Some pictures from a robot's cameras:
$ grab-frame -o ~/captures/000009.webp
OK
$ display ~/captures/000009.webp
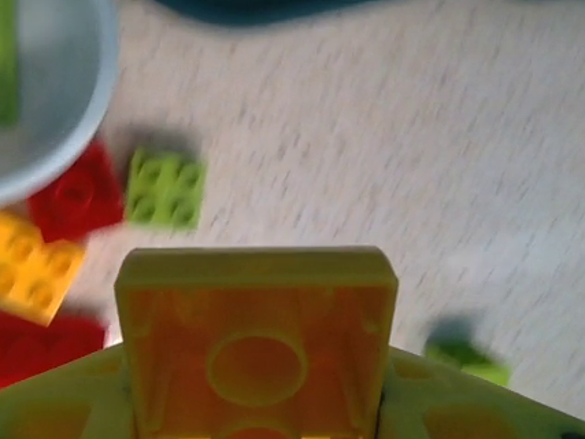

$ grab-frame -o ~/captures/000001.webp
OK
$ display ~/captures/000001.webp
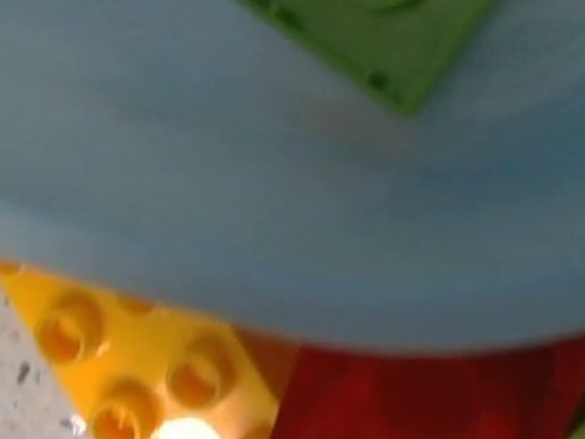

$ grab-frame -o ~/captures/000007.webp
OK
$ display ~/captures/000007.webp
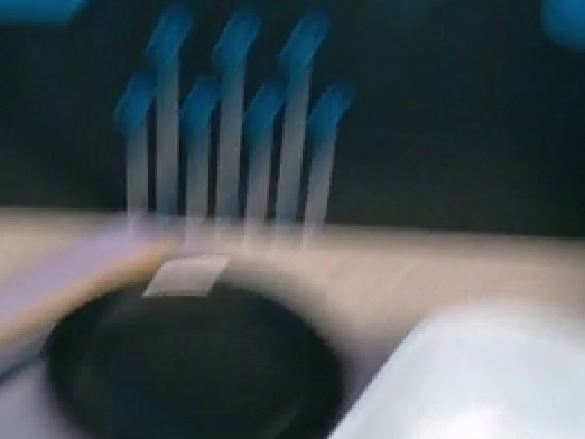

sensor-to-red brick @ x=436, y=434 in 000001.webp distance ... 9.4 cm
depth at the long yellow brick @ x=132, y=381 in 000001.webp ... 12.8 cm
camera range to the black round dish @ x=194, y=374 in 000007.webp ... 42.0 cm
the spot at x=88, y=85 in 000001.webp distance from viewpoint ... 14.1 cm
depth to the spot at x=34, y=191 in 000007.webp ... 54.1 cm
